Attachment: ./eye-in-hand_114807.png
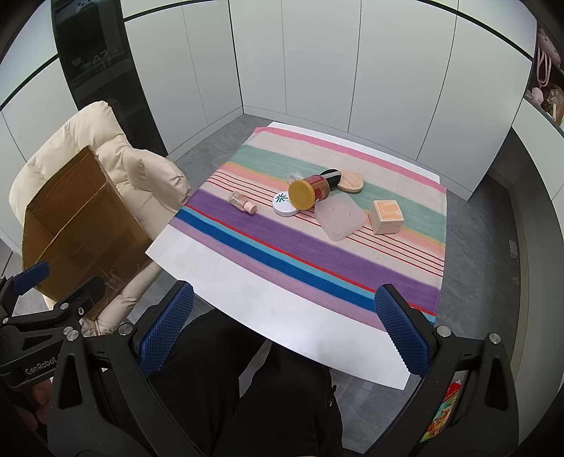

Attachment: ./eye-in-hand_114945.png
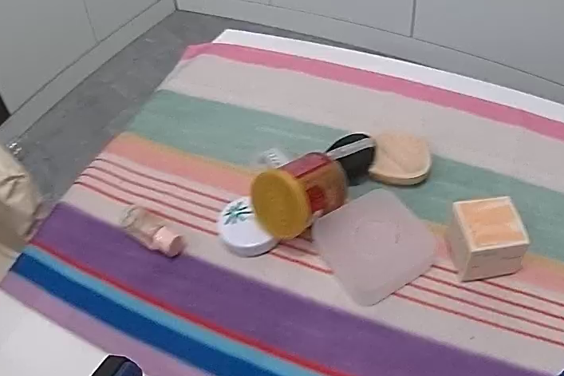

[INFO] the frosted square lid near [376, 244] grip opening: 8.3 cm
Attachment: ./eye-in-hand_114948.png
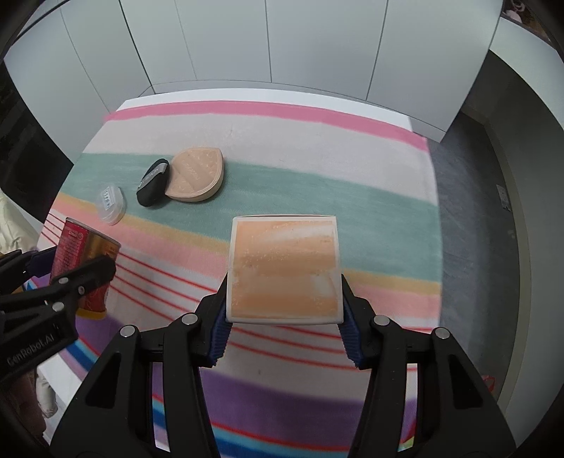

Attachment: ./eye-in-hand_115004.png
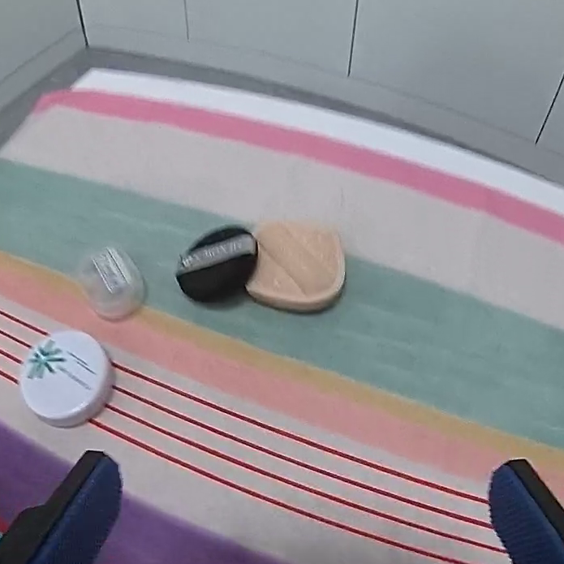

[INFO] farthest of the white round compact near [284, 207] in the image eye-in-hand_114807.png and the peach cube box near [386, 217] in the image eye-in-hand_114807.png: The white round compact
